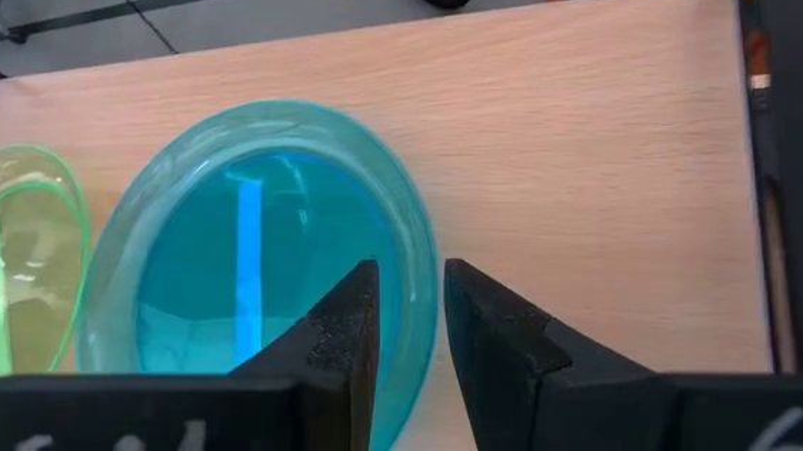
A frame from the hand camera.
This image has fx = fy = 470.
Does the blue plate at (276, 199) lie on the left-hand or right-hand side of the gripper? Reply in plain English. To grasp the blue plate, the jaws have to slide left.
In gripper-forward terms, how far away is the blue plate from the tips (inches)? Reply in plain English. Counting only the direction the gripper points, the blue plate is ahead of the jaw tips by 3.3 inches.
